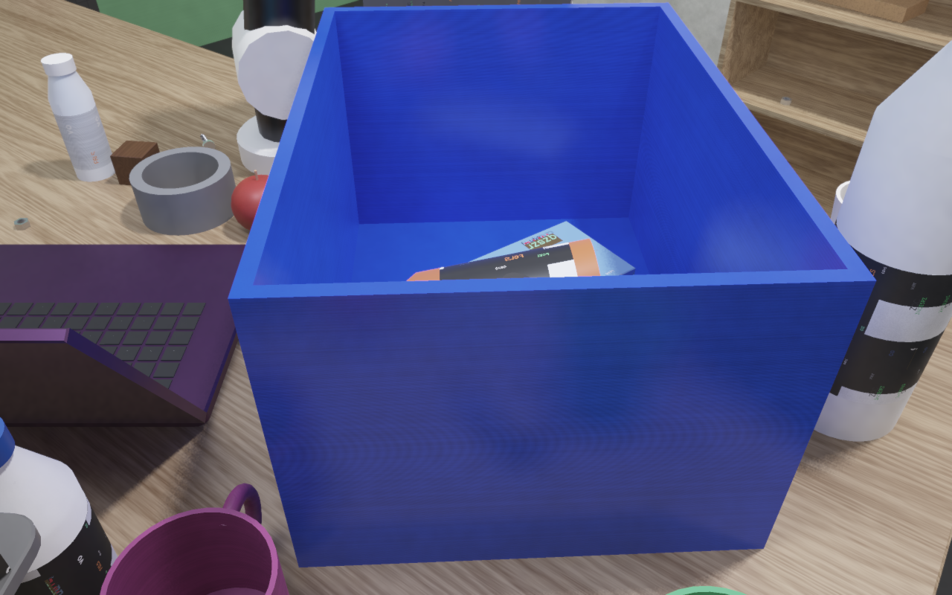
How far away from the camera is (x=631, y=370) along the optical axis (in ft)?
1.259

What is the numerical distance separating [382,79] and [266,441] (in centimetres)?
39.5

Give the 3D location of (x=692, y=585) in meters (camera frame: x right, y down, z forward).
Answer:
(0.135, 0.180, 0.472)

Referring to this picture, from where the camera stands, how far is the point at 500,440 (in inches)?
16.27

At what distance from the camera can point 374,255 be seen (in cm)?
74.0

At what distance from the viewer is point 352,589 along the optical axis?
1.542 feet

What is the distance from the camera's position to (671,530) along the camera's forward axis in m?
0.475

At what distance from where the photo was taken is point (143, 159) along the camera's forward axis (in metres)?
0.829

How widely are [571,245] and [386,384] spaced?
19.8 centimetres

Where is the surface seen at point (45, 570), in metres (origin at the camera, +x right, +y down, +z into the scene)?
(-0.212, 0.134, 0.373)

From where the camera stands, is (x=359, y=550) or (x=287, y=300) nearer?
(x=287, y=300)

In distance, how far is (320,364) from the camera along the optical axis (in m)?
0.372

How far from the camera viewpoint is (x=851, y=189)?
487mm

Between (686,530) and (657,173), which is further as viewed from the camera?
(657,173)

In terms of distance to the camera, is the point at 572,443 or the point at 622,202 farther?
the point at 622,202

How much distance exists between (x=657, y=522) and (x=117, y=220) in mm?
627

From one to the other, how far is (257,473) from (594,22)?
0.466 meters

